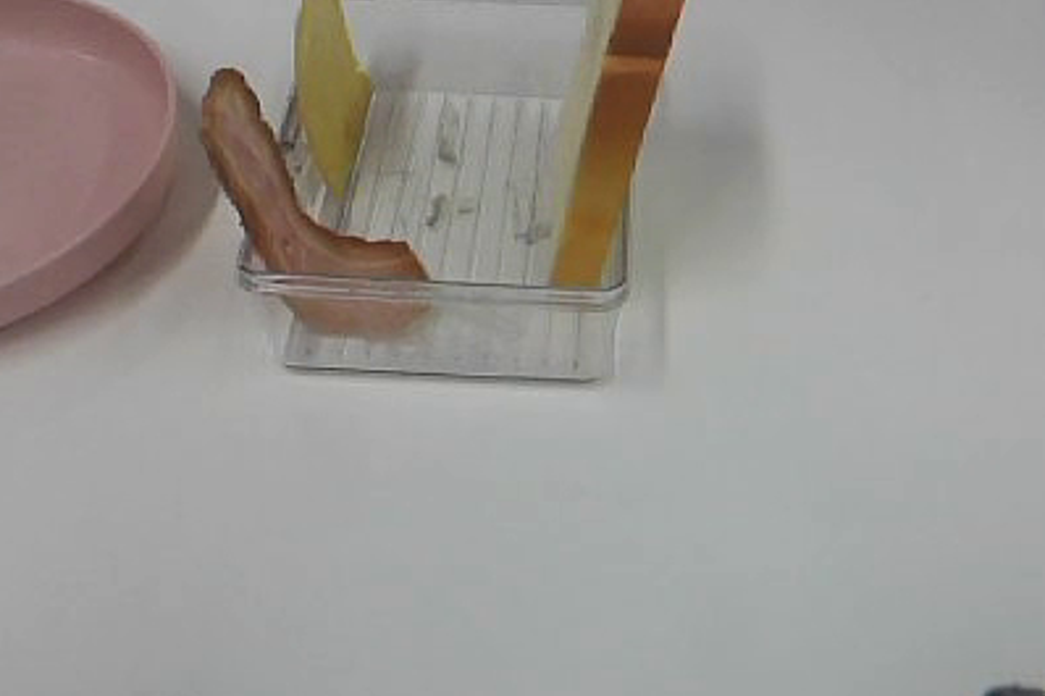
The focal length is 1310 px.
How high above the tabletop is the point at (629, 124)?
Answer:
8.4cm
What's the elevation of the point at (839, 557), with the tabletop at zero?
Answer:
0.0cm
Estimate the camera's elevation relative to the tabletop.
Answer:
35.0cm
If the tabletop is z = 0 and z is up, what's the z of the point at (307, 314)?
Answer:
2.8cm
